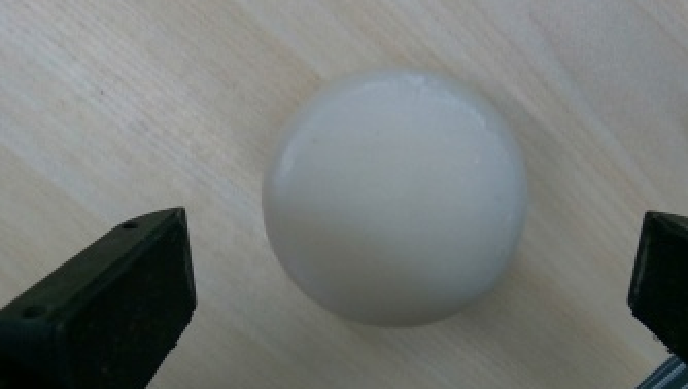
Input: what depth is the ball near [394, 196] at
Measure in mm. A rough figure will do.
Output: Roughly 102 mm.
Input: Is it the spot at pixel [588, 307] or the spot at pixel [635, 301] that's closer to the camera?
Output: The spot at pixel [635, 301].
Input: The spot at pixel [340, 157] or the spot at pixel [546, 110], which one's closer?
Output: The spot at pixel [340, 157].
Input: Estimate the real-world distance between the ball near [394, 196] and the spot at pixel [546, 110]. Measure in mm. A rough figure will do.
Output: Roughly 63 mm.
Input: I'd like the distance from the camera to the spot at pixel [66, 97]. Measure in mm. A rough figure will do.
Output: Roughly 142 mm.
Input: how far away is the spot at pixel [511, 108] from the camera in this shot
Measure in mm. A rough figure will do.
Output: Roughly 132 mm.
